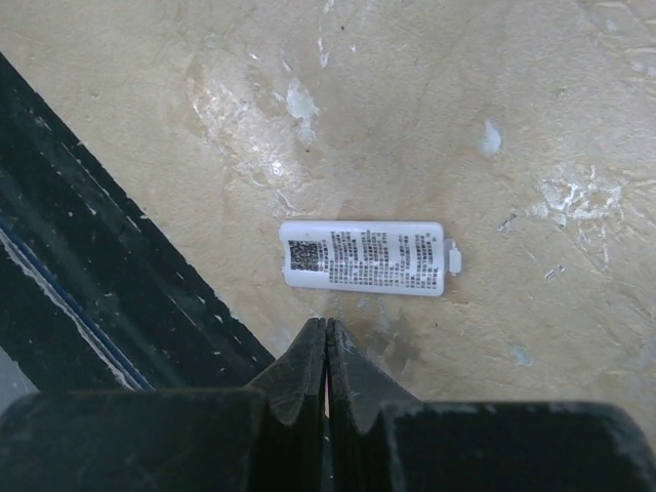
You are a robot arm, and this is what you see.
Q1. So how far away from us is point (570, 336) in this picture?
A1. 139 millimetres

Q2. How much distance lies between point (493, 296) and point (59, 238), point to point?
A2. 174 millimetres

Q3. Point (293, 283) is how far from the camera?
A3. 160 millimetres

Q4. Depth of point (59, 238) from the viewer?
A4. 188 millimetres

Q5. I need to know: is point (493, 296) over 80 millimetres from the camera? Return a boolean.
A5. true

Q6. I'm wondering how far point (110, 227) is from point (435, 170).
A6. 129 millimetres

